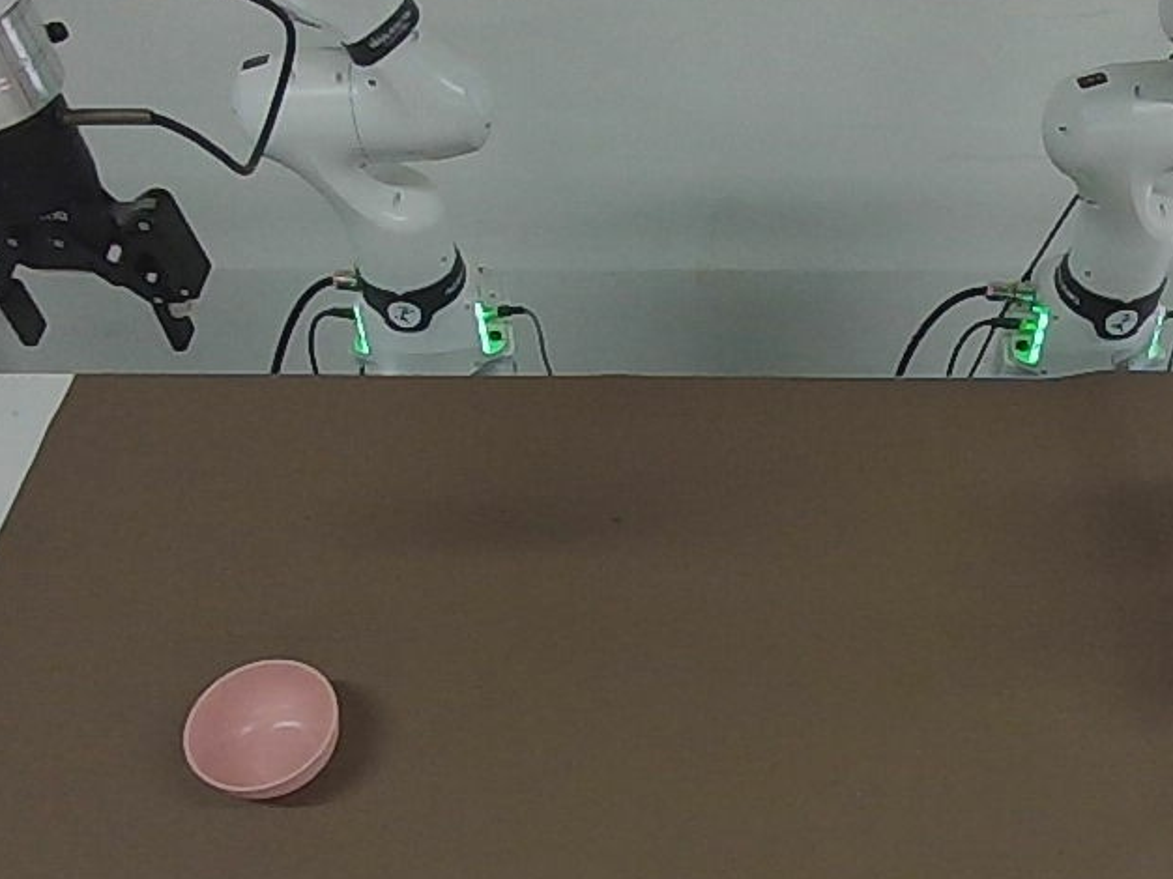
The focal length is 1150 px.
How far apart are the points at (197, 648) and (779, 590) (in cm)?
52.8
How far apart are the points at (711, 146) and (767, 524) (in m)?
0.86
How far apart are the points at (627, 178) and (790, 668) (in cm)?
105.3
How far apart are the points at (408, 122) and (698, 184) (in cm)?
73.6
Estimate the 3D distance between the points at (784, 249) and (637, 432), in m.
0.83
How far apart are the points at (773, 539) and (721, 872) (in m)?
0.34
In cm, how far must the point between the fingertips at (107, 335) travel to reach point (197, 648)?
39.5
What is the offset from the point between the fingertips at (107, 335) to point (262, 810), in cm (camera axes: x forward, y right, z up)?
22.7, 0.2, -33.8
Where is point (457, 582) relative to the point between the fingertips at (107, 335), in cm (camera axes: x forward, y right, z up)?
36.8, 12.6, -15.2
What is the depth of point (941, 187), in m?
1.80
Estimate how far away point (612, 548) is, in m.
1.10
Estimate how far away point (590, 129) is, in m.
1.70
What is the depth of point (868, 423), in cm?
121.0
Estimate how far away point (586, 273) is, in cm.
192.6
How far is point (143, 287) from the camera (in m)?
0.66
